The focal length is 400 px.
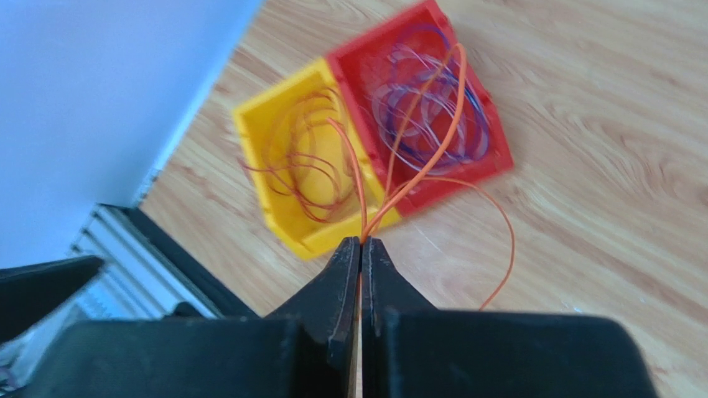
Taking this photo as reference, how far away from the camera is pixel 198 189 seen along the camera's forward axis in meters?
0.54

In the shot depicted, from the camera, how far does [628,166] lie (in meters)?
0.38

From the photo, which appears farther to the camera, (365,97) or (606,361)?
(365,97)

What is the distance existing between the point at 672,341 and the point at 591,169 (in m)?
0.17

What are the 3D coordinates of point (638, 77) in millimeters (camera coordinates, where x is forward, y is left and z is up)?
(384, -277, 119)

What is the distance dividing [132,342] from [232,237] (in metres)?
0.50

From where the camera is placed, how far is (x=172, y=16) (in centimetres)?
52.8

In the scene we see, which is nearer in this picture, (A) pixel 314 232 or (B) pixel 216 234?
(A) pixel 314 232

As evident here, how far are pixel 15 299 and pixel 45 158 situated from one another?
1.217 feet

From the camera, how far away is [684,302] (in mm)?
346

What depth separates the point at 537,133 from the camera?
408mm

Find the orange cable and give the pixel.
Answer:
(434, 146)

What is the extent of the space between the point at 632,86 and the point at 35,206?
2.339 feet

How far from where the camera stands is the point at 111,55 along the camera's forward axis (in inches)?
19.47

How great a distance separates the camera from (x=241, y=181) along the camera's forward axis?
1.711 ft

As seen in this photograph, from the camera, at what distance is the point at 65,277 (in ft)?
0.73

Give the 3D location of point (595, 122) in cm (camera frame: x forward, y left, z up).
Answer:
(39.1, -23.9, 7.6)

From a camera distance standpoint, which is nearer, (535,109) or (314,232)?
(535,109)
